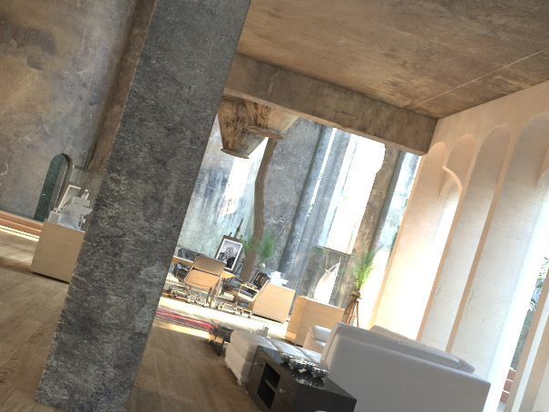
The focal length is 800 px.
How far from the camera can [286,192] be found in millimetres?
18449

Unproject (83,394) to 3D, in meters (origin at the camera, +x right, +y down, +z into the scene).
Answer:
(-0.94, 0.93, 3.81)

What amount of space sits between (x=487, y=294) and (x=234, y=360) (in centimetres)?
386

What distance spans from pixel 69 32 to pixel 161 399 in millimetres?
21644

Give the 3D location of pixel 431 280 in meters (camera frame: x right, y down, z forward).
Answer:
(5.44, 2.63, 28.25)

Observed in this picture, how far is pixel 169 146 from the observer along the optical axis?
3.92 metres

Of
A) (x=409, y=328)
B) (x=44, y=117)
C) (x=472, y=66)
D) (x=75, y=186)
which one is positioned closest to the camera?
(x=472, y=66)

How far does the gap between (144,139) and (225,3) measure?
779 mm

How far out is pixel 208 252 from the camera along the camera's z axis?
25429 millimetres

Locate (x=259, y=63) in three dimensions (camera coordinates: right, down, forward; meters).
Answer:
(-0.22, -2.06, 11.84)

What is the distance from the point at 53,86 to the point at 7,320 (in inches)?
777

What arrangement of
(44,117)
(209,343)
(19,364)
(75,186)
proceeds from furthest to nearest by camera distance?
1. (75,186)
2. (44,117)
3. (209,343)
4. (19,364)

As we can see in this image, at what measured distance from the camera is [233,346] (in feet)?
22.8

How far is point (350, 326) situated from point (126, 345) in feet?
10.2

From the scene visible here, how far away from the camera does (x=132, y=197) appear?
12.7 ft

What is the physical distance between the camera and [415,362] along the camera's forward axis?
6.55 m

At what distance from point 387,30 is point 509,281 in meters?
3.17

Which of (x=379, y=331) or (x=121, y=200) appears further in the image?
(x=379, y=331)

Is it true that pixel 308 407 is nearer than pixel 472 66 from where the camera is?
Yes

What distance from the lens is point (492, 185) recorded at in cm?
1042

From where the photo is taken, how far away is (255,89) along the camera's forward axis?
11821 millimetres

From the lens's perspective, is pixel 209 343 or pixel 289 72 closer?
pixel 209 343

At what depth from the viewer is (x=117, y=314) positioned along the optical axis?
385cm
